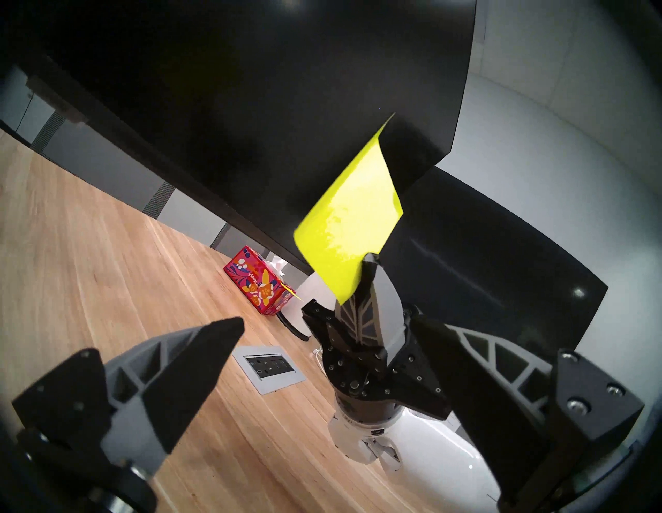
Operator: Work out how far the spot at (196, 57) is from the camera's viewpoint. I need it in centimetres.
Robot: It's 12.3 centimetres away.
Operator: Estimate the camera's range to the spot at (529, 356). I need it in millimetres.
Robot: It's roughly 65 millimetres from the lens.
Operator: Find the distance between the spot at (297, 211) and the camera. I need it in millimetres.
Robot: It's roughly 294 millimetres from the lens.
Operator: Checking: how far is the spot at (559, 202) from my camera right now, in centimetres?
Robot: Its depth is about 127.6 centimetres.
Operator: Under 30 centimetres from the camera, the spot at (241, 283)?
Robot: no
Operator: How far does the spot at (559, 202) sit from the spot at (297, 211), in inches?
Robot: Straight line: 68.0 inches.
